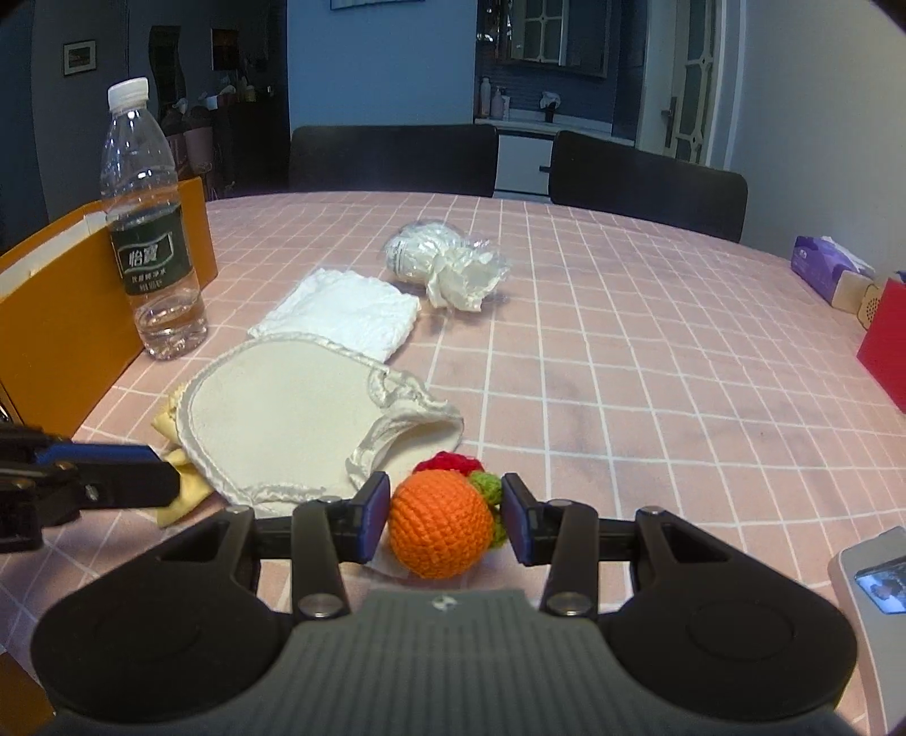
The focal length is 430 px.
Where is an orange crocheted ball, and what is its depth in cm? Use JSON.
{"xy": [441, 525], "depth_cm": 12.7}
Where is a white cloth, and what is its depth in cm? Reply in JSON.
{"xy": [360, 312], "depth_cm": 30.9}
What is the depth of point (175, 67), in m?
1.799
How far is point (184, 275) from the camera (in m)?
0.272
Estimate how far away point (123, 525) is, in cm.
17.4
